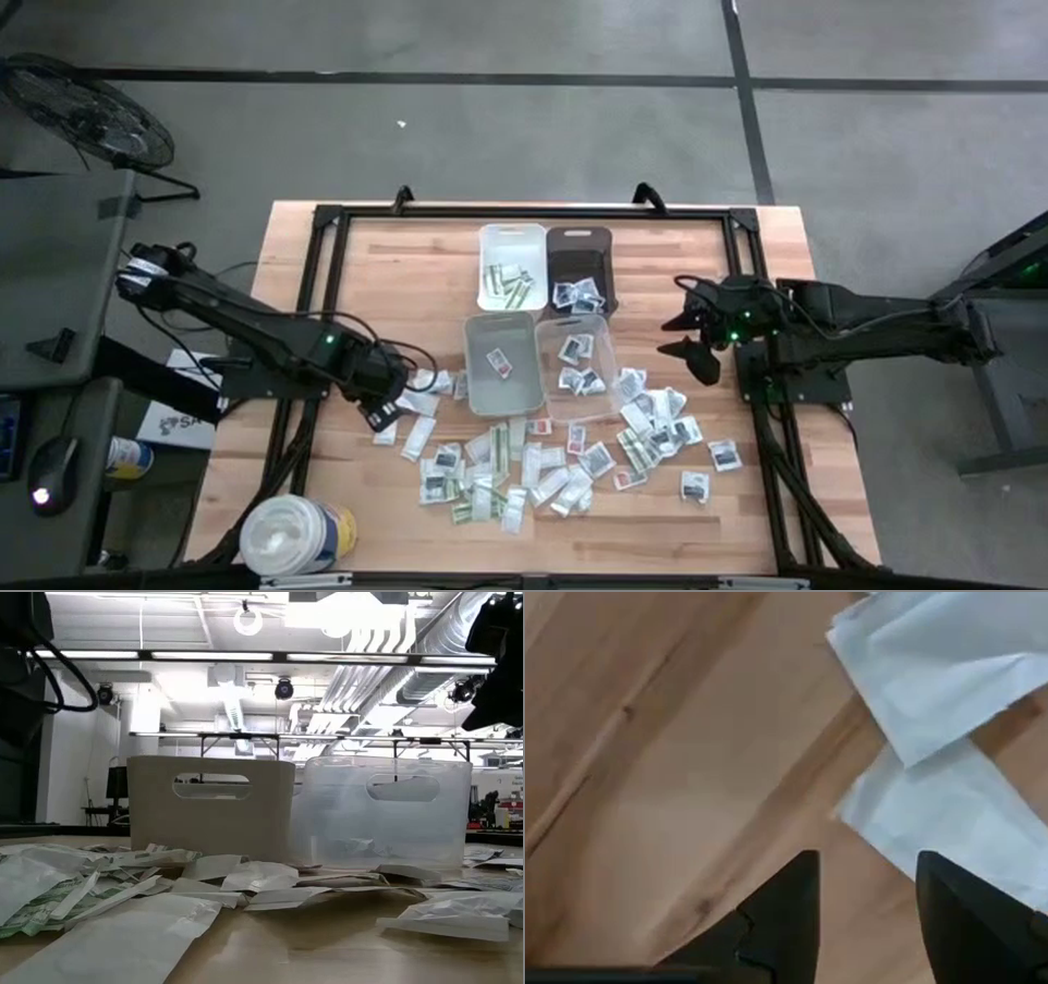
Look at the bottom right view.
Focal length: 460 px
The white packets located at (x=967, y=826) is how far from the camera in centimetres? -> 13.0
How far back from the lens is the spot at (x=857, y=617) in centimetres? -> 11.3
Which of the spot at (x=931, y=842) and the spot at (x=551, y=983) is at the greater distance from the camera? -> spot at (x=931, y=842)
